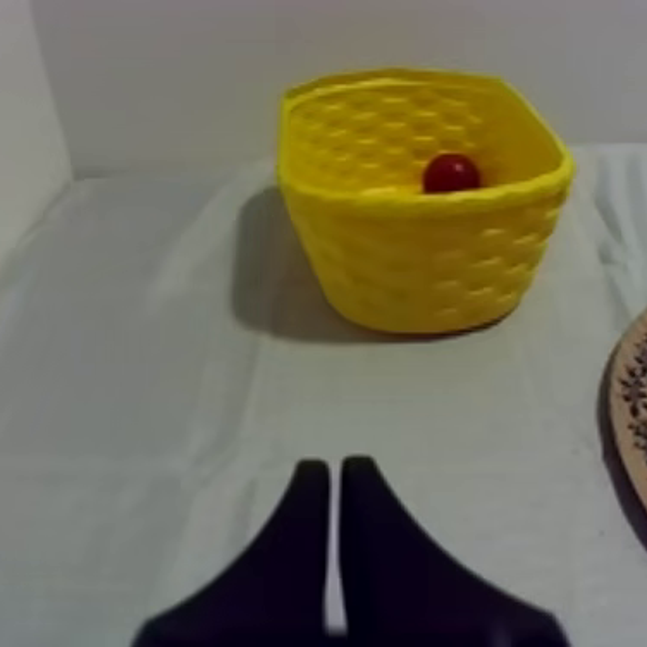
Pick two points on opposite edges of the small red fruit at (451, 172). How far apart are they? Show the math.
Real size: about 4.7 cm
Edge pixels: (424, 172), (479, 172)
Size in pixels = 479 - 424 = 55 px
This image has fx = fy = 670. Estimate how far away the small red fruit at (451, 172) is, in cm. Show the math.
Distance = focal length * real size / size in pixels = 670 * 4.7 / 55 = 57.3 cm
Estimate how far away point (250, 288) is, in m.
0.510
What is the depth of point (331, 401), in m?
0.410
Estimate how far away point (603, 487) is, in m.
0.331
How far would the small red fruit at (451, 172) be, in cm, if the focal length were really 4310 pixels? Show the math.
Distance = focal length * real size / size in pixels = 4310 * 4.7 / 55 = 368.3 cm
